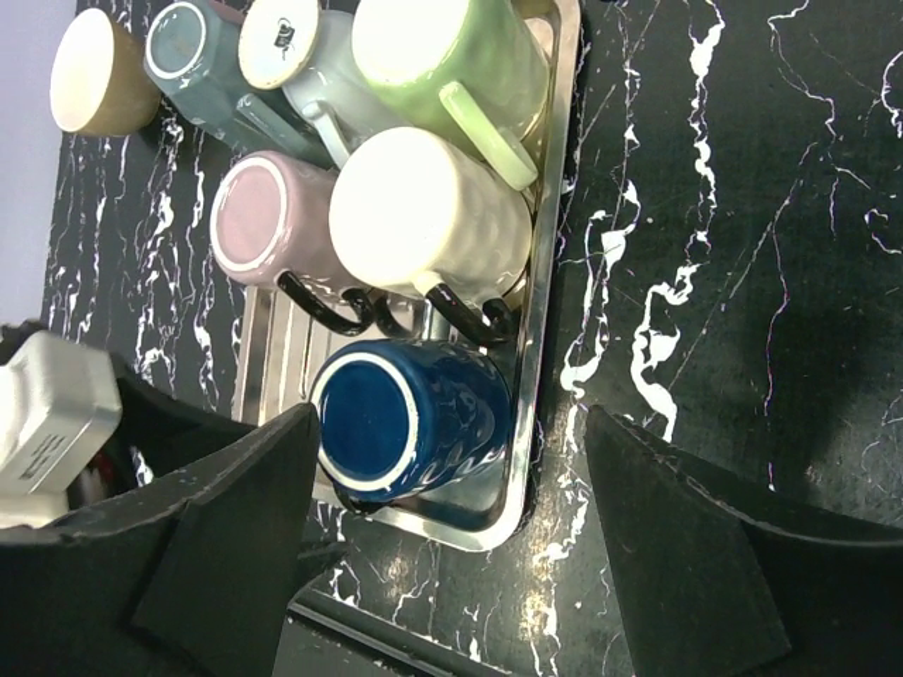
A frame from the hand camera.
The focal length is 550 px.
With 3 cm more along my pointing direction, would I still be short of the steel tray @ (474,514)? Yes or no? yes
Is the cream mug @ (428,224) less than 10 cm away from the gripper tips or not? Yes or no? no
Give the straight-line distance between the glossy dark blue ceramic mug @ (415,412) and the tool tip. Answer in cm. 11.7 cm
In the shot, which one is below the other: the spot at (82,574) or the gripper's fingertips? the spot at (82,574)
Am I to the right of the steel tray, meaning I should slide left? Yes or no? no
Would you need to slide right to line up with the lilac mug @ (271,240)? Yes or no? no
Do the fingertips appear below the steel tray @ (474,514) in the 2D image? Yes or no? no
